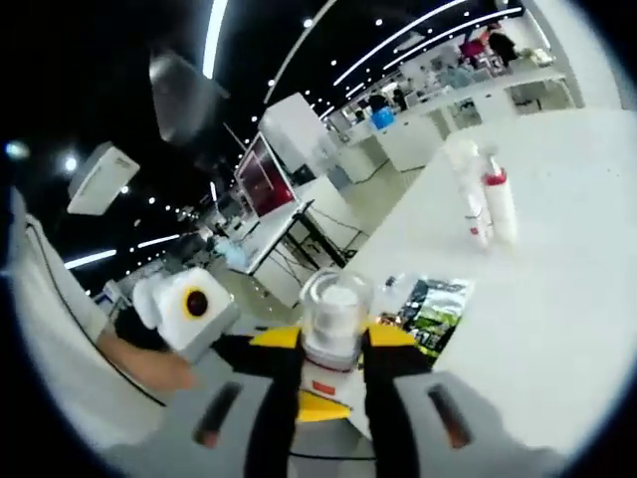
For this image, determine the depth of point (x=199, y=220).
4.83 m
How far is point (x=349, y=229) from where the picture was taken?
2.25 m
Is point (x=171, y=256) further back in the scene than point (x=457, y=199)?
Yep
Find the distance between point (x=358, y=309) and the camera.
0.09 m
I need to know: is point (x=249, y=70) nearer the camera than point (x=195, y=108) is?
Nope
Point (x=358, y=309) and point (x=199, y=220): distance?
5.95 m
